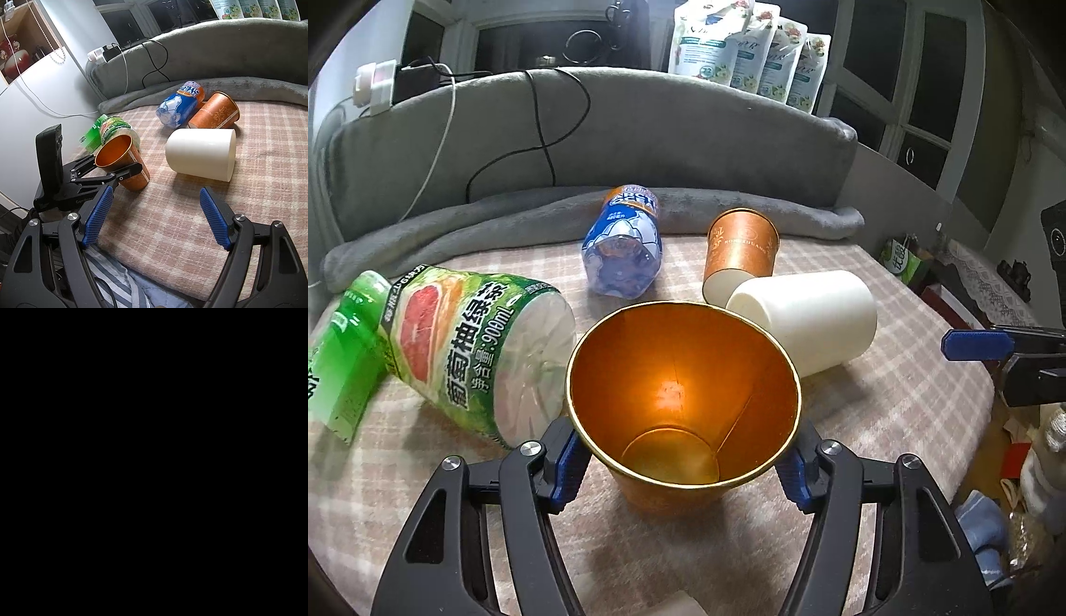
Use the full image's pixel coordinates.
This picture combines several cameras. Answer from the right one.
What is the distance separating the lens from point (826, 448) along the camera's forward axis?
0.240 feet

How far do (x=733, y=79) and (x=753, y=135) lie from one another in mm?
165

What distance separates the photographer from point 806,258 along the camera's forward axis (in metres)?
0.37

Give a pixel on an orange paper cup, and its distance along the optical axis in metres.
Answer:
[682, 394], 0.130 metres

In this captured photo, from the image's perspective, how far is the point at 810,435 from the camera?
8.3cm

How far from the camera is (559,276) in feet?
0.83

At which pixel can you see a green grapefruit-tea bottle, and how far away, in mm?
(474, 346), 87 mm

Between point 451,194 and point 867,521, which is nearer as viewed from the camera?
point 867,521

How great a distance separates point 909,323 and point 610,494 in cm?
37.9

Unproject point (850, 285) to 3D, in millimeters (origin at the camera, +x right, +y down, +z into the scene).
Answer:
(117, -22, 181)

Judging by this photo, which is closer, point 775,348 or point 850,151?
point 775,348

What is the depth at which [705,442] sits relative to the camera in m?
0.14

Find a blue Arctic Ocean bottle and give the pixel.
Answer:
(625, 246)

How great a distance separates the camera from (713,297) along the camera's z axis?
0.23 m

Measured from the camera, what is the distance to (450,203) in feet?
0.80

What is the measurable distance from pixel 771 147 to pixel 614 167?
22.5cm

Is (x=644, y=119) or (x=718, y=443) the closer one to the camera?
(x=718, y=443)

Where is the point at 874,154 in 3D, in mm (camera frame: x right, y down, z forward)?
(386, -328, 431)

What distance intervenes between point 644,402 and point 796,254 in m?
0.32

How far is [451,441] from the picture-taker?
0.389 ft
